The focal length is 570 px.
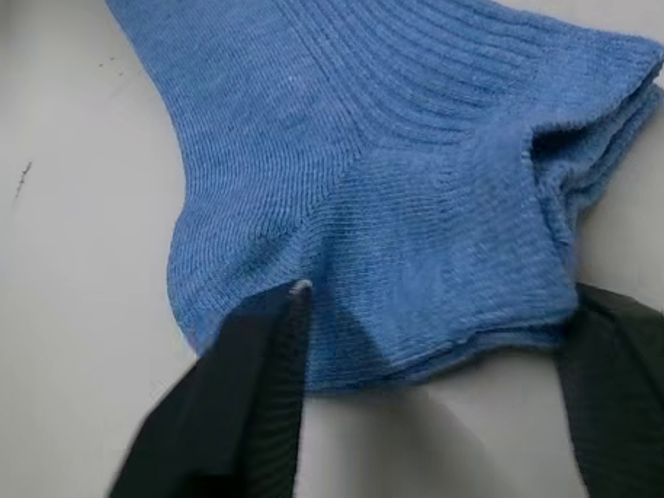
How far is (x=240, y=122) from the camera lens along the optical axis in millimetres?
153

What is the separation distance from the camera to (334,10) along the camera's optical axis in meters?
0.155

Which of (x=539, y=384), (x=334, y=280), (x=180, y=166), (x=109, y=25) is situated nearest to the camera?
(x=539, y=384)

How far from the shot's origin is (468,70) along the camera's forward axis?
12.3 centimetres

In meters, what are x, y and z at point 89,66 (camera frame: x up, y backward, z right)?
(0.061, -0.194, -0.080)

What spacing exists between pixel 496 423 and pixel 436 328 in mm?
19

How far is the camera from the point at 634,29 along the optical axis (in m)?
0.111

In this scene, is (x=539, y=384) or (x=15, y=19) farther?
(x=15, y=19)

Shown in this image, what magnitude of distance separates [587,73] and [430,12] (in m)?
0.047

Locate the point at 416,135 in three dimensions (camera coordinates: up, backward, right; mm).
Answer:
(25, -122, 18)

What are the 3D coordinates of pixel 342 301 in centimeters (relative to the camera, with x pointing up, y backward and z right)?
(-1.0, -11.4, 0.2)

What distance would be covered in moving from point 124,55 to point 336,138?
95mm

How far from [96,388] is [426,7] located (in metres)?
0.120

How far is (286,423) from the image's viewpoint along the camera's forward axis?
0.290ft

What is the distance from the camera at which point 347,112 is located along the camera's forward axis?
0.445 ft

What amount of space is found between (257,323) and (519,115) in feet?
0.205

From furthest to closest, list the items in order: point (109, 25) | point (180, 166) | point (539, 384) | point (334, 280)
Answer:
point (109, 25)
point (180, 166)
point (334, 280)
point (539, 384)

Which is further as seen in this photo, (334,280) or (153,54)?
(153,54)

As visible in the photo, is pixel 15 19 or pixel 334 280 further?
pixel 15 19

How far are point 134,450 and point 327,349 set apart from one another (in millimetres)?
51

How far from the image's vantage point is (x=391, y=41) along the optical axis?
0.139 m

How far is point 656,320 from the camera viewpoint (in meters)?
0.079

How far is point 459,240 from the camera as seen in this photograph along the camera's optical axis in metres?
0.100
